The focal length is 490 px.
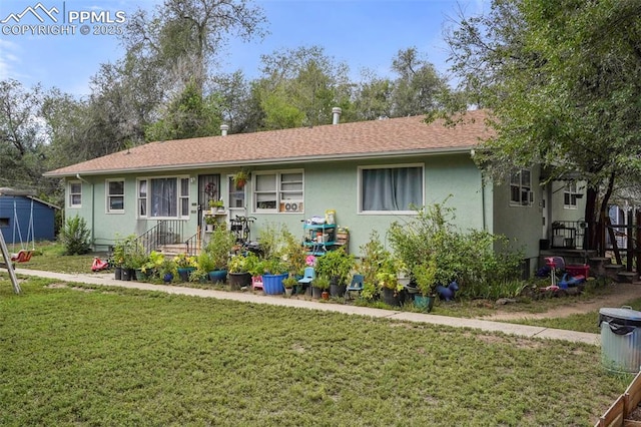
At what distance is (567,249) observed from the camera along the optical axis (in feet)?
40.7

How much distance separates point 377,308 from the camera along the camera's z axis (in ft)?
24.5

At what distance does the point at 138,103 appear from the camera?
25891 millimetres

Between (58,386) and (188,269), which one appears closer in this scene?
(58,386)

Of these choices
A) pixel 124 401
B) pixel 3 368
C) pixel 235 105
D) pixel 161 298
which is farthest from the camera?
pixel 235 105

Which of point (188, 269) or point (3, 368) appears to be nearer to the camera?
point (3, 368)

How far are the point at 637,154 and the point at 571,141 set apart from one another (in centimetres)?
80

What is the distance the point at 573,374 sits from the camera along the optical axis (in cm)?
440

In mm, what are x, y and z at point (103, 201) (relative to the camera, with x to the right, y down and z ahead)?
(-7131, -379, 16156)

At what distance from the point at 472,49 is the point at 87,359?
11.6m

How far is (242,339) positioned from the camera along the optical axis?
5.45 m

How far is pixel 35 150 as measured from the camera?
3256cm

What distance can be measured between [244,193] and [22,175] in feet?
79.9

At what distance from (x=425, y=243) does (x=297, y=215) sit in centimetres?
446

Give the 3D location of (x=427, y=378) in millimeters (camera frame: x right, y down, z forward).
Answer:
(921, 1423, 4242)

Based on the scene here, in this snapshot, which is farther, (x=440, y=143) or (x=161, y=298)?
(x=440, y=143)

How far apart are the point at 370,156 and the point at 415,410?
7.64 metres

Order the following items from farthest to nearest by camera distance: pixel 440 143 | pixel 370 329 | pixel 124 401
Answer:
1. pixel 440 143
2. pixel 370 329
3. pixel 124 401

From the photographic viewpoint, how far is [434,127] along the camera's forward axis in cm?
1188

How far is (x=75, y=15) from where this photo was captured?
1530 centimetres

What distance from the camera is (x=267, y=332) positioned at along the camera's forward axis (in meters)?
5.80

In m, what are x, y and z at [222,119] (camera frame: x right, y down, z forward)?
(-5.44, -5.22, 27.38)

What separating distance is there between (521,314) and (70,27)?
15.7 m
